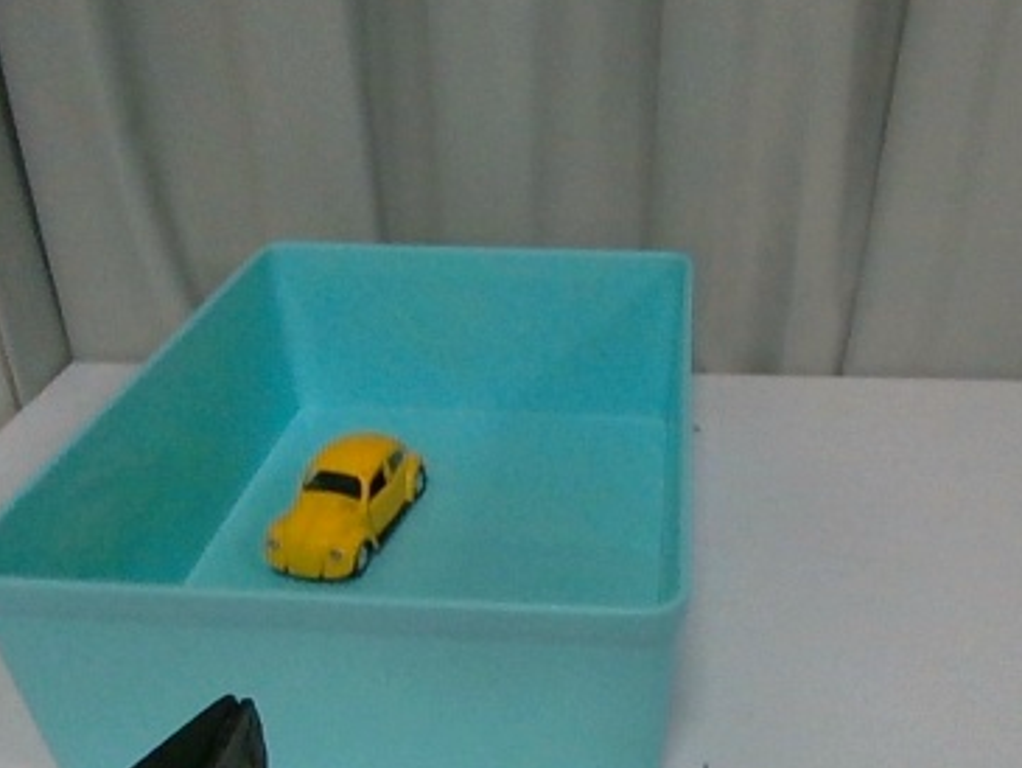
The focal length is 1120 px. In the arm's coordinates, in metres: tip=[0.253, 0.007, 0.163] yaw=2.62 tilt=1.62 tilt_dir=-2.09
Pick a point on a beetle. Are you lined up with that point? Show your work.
Beetle: pixel (348, 505)
Going straight down, the gripper lands: below the picture
Error right in the picture ≈ -0.118 m
Error up in the picture ≈ 0.366 m
Picture right, in the arm's axes = (cos(yaw), sin(yaw)) = (cos(2.62), sin(2.62)) = (-0.867, 0.498)
Picture up, in the arm's axes = (-sin(yaw), cos(yaw)) = (-0.498, -0.867)
Move = error right * picture right + error up * picture up = -0.118 * (-0.867, 0.498) + 0.366 * (-0.498, -0.867) = (-0.080, -0.376) m
Target = tip + move = (0.253, 0.007) + (-0.080, -0.376) = (0.173, -0.369) m
Length of the move = sqrt((-0.080)^2 + (-0.376)^2) = 0.384 m
Lined up (within 0.02 m)? 0.384 >= 0.02, so no
